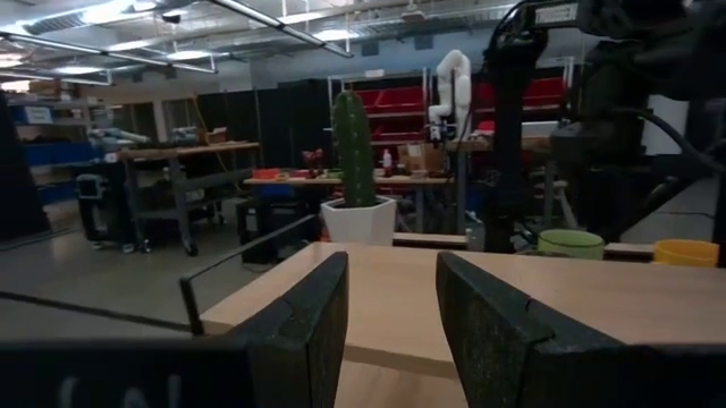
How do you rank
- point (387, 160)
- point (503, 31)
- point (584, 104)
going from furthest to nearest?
point (387, 160) → point (503, 31) → point (584, 104)

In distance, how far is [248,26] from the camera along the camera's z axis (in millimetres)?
4957

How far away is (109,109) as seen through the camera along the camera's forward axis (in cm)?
458.5

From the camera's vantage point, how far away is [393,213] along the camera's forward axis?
0.72 metres

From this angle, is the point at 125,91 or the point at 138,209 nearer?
the point at 138,209

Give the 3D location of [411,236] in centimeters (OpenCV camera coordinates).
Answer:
(10.7, 6.6, 85.9)

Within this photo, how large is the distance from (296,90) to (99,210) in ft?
8.78

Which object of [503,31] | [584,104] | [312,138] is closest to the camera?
[584,104]

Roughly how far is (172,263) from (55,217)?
93.59 inches

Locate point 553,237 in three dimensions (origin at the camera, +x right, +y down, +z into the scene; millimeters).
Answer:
(290, 45, 566)

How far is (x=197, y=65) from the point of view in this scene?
16.997 feet

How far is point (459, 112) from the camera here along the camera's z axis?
3020 millimetres

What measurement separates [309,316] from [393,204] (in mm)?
654

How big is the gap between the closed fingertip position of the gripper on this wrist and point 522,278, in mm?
248

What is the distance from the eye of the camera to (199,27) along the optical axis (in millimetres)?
4866

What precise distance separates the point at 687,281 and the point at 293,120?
490.6 centimetres

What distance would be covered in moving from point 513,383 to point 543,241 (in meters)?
0.55

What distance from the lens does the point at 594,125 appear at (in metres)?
0.40

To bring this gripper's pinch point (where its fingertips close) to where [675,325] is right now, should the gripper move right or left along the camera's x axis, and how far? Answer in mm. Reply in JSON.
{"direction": "right", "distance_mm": 191}

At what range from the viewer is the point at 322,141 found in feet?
16.08

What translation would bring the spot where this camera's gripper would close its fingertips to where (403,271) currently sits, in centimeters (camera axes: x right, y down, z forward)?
(2.6, 4.0, 23.6)

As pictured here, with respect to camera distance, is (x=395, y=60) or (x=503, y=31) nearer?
(x=503, y=31)

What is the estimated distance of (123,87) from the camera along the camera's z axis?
499.7cm

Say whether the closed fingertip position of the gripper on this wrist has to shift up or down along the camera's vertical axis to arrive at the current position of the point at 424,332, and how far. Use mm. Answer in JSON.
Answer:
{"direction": "down", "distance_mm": 63}

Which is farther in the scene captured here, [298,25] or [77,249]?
[298,25]

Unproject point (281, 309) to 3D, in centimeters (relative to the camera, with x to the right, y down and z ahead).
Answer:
(-1.6, 1.9, 6.9)

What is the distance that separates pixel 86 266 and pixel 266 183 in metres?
1.79
